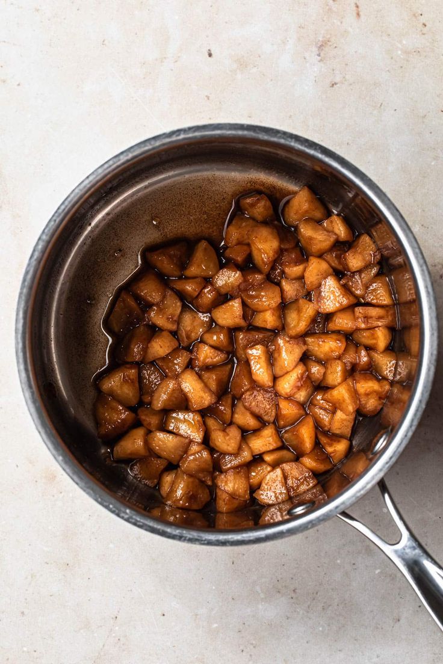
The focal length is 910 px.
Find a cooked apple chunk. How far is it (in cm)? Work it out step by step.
Pixel: (286, 353)
Opposite edges: (277, 377), (291, 338)
Span in pixels = √((291 - 277)² + (377 - 338)²) = 41 px
Real span ≈ 1.8 cm
Distance from the camera = focal length · real span / span in pixels = 910 · 1.8 / 41 = 40.0 cm
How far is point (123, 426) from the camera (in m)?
0.401
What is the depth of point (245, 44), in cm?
43.0
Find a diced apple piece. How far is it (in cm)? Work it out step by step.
Pixel: (264, 246)
Opposite edges: (263, 224), (264, 273)
Span in pixels = √((264 - 263)² + (273 - 224)²) = 49 px
Real span ≈ 2.2 cm
Distance from the camera = focal length · real span / span in pixels = 910 · 2.2 / 49 = 40.9 cm
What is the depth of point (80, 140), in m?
0.428
